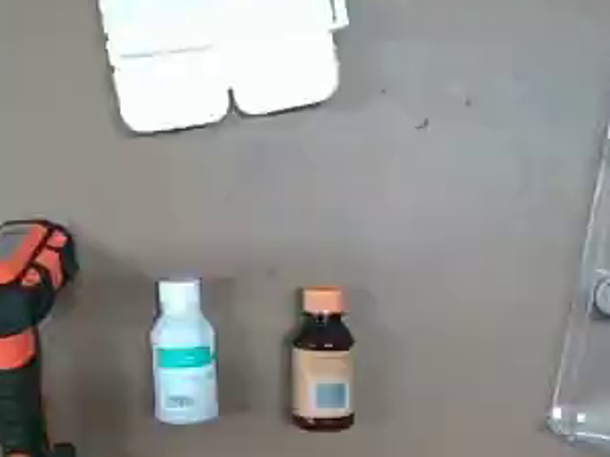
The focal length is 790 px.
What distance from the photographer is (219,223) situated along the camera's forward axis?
0.57m

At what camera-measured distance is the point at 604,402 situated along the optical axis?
580 mm

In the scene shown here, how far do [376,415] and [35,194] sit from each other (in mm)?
299

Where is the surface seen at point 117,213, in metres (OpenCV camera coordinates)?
(-0.136, -0.010, 0.575)

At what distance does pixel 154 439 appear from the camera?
58.5cm

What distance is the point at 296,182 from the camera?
1.881ft

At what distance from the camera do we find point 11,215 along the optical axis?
1.889 ft

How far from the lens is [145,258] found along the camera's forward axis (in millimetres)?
577

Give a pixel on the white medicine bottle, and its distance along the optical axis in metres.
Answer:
(180, 353), 0.537 metres

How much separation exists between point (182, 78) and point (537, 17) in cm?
24.8

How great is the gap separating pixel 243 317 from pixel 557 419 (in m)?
0.25

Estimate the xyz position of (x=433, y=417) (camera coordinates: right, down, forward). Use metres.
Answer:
(0.096, 0.142, 0.583)

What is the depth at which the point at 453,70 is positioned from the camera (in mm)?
567

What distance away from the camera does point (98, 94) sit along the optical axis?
1.870 feet

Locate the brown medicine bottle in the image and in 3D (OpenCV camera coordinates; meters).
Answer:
(325, 362), at (0.014, 0.092, 0.538)

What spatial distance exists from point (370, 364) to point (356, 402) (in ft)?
0.10
